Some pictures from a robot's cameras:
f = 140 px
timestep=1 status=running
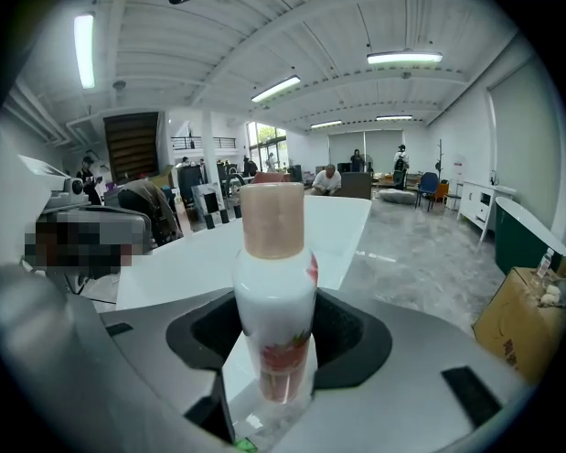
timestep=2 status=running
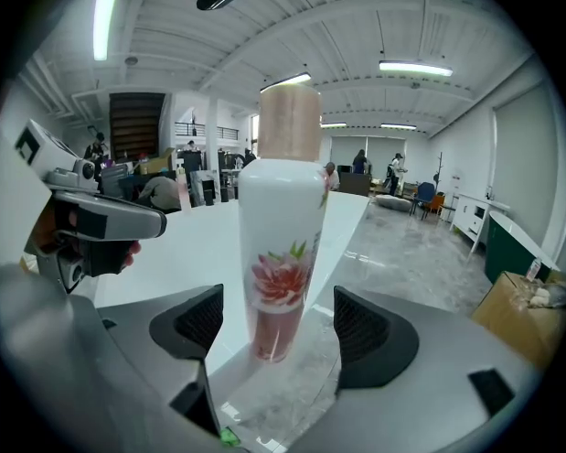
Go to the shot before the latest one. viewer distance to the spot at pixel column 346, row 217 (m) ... 1.10
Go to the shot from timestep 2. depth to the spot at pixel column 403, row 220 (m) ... 2.23
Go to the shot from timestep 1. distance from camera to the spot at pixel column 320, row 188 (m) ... 2.58
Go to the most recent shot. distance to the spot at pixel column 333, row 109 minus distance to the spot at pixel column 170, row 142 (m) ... 1.31
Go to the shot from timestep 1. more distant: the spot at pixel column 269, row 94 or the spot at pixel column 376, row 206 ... spot at pixel column 376, row 206
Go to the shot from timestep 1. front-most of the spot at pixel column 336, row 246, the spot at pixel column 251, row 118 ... spot at pixel column 336, row 246
